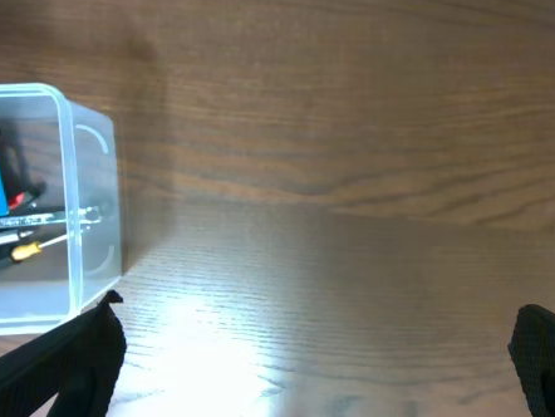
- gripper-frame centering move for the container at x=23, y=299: Left 29 centimetres, down 19 centimetres
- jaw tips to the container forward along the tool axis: 24 centimetres
